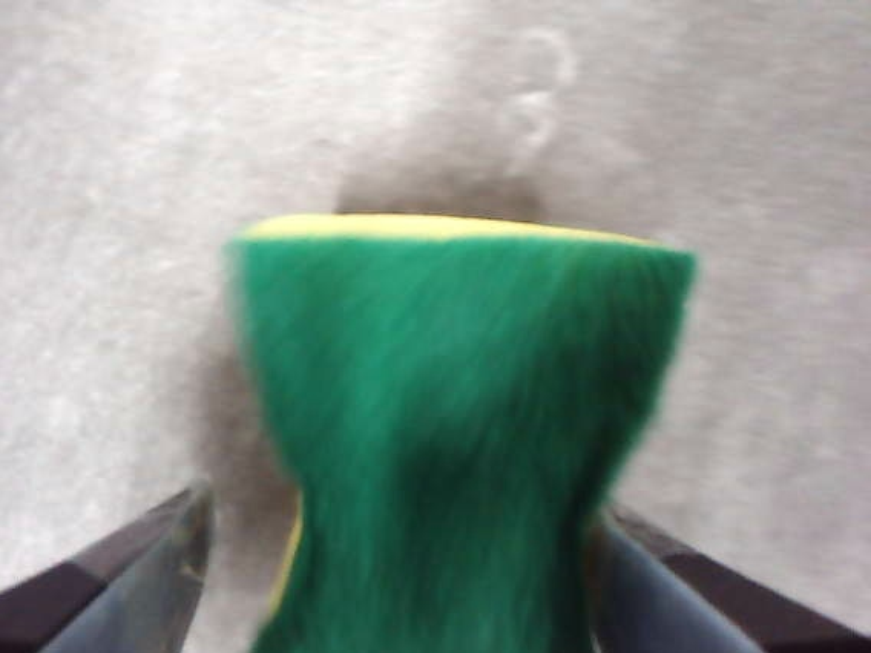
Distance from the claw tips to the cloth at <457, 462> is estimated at 0.036 m.
